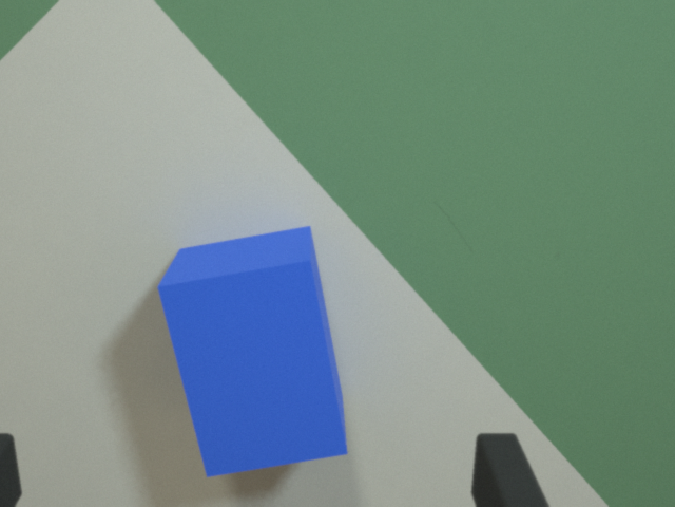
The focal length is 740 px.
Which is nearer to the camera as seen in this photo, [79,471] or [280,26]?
[280,26]

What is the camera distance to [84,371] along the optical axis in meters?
0.250

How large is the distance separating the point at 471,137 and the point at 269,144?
0.063 metres

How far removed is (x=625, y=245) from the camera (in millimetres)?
244

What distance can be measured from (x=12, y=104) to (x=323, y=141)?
96 mm

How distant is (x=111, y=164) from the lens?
230 millimetres

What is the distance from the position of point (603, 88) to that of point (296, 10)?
0.097 meters

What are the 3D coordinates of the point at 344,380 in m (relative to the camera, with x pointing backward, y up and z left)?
(-0.255, -0.044, -0.002)

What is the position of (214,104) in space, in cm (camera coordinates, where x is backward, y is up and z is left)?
(-22.5, 4.6, 3.8)

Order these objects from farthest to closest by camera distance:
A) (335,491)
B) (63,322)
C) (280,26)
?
(335,491) → (63,322) → (280,26)

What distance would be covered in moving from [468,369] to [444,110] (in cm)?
8.9

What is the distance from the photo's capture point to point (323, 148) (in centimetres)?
23.1

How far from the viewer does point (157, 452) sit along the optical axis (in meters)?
0.260

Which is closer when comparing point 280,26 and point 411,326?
point 280,26

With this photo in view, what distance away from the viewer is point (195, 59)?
0.221 metres

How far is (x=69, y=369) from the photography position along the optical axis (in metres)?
0.250

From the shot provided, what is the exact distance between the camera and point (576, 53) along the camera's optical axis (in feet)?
0.738

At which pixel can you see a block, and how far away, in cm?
[255, 351], 21.0 cm
